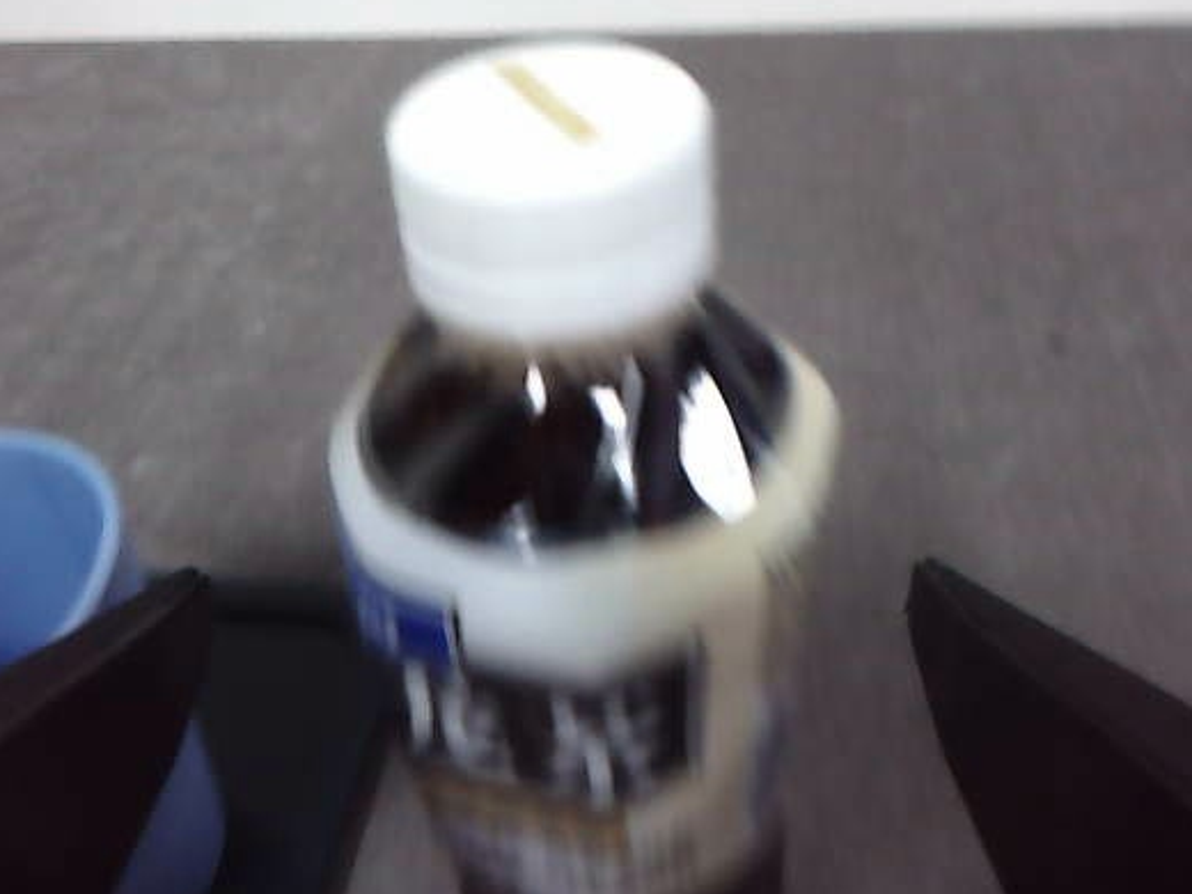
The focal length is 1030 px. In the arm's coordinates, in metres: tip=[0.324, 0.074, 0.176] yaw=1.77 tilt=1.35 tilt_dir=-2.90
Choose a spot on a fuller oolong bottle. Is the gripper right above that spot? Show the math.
Fuller oolong bottle: pixel (583, 457)
Spot straight below the gripper: (567, 597)
Offset right in the picture ~ 0.005 m
Offset up in the picture ~ -0.006 m (measured in the arm's xy plane; from this camera angle, the point appears above the landing spot)
Picture right, in the arm's axes = (cos(yaw), sin(yaw)) = (cos(1.77), sin(1.77)) = (-0.198, 0.980)
Picture up, in the arm's axes = (-sin(yaw), cos(yaw)) = (-0.980, -0.198)
Move = offset right * picture right + offset up * picture up = 0.005 * (-0.198, 0.980) + (-0.006) * (-0.980, -0.198) = (0.005, 0.006) m
Goal = tip + move = (0.324, 0.074) + (0.005, 0.006) = (0.329, 0.080) m
Distance to move = sqrt(0.005**2 + 0.006**2) = 0.008 m
Lined up (within 0.02 m)? 0.008 < 0.02, so yes
